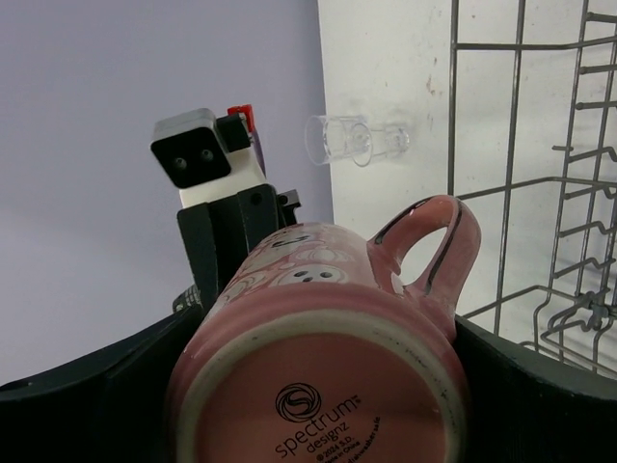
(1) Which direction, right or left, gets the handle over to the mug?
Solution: left
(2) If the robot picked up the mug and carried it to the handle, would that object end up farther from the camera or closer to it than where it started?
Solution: farther
